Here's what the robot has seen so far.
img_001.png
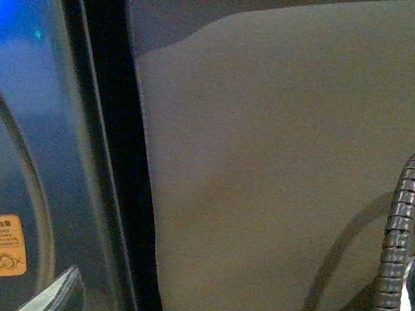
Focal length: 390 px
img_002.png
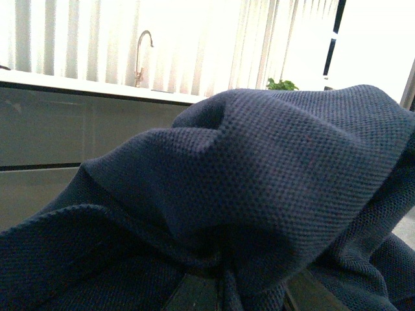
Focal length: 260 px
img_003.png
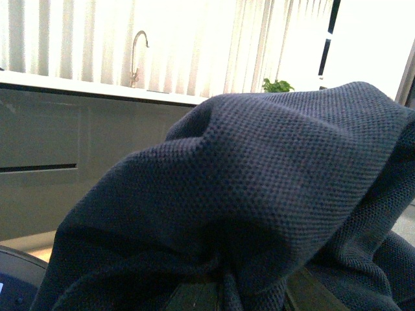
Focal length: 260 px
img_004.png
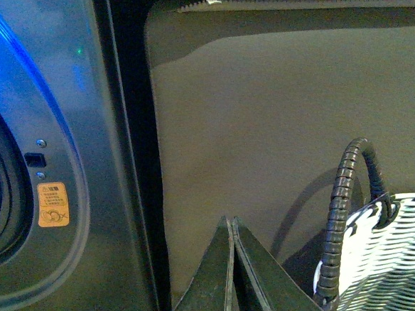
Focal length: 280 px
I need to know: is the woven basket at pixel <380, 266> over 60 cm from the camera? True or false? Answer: False
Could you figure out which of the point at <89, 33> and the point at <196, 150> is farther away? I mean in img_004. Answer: point at <196, 150>
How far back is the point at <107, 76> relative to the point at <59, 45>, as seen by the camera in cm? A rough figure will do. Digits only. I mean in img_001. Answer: 4
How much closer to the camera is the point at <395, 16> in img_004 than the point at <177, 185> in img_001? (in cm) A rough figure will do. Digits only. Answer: 7
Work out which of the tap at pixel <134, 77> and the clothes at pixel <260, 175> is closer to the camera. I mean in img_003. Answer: clothes
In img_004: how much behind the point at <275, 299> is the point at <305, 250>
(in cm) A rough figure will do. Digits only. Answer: 28
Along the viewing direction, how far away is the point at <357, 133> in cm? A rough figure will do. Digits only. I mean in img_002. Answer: 6
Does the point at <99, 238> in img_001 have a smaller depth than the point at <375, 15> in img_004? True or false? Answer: False
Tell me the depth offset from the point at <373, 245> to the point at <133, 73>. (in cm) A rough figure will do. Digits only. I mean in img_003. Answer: 147
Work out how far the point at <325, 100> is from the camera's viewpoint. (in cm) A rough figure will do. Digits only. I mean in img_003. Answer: 7
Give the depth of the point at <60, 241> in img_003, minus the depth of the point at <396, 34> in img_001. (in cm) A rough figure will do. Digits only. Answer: -15
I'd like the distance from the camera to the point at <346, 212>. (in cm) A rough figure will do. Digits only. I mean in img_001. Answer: 29
